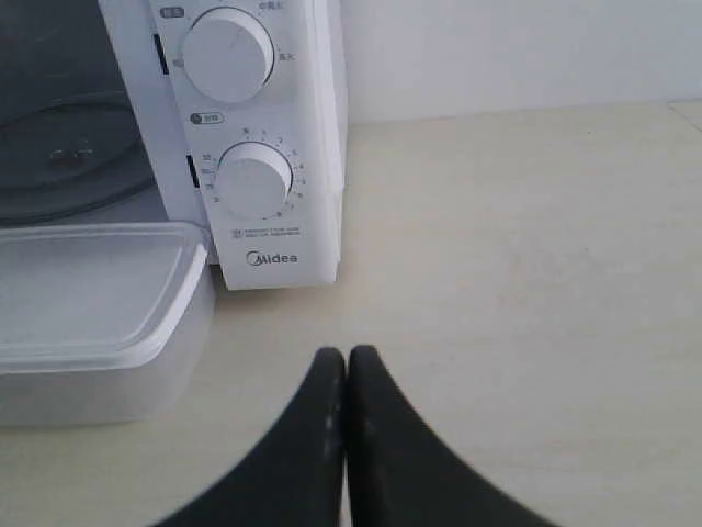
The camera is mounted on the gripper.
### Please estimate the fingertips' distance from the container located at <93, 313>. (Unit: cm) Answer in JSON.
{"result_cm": 24.2}

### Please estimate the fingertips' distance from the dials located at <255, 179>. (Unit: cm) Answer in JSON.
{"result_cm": 22.4}

